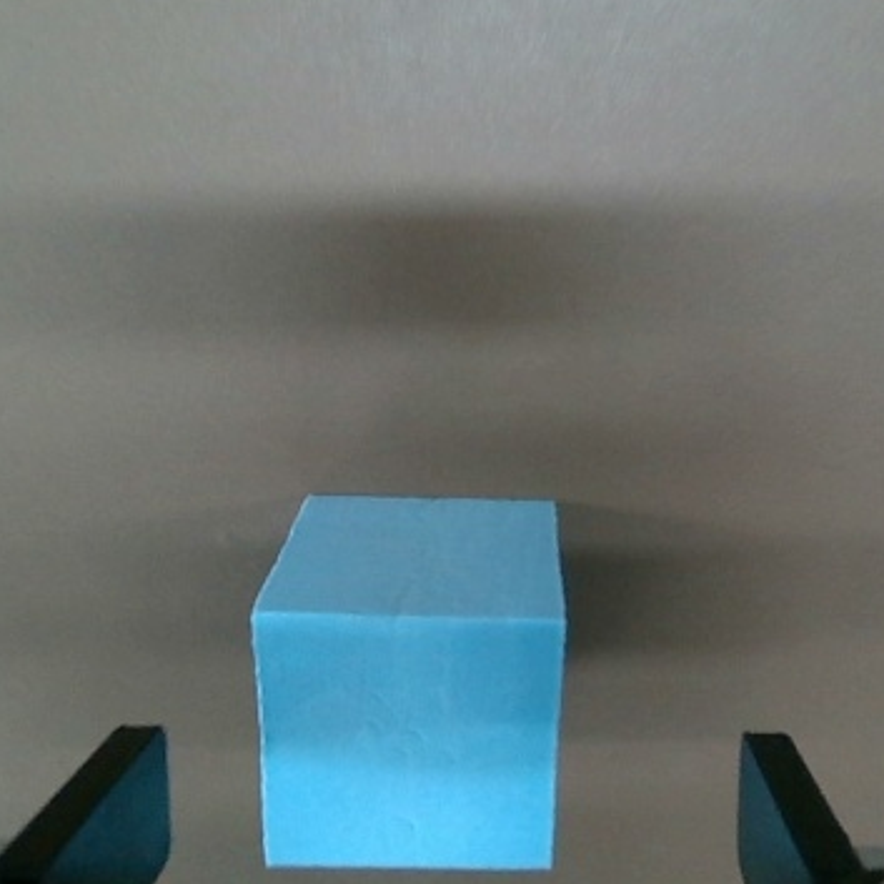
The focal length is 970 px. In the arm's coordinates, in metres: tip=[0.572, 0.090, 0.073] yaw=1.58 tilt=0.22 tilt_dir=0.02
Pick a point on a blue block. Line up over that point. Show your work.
Blue block: pixel (406, 622)
Spot straight below the gripper: (465, 656)
Offset right in the picture ≈ -0.012 m
Offset up in the picture ≈ 0.007 m
Picture right, in the arm's axes = (cos(yaw), sin(yaw)) = (cos(1.58), sin(1.58)) = (-0.009, 1.000)
Picture up, in the arm's axes = (-sin(yaw), cos(yaw)) = (-1.000, -0.009)
Move = offset right × picture right + offset up × picture up = -0.012 × (-0.009, 1.000) + 0.007 × (-1.000, -0.009) = (-0.007, -0.012) m
New position = tip + move = (0.572, 0.090) + (-0.007, -0.012) = (0.565, 0.078) m
Length of the move = √((-0.007)² + (-0.012)²) = 0.014 m
Lined up before the move (within 0.02 m)? 0.014 < 0.02, so yes
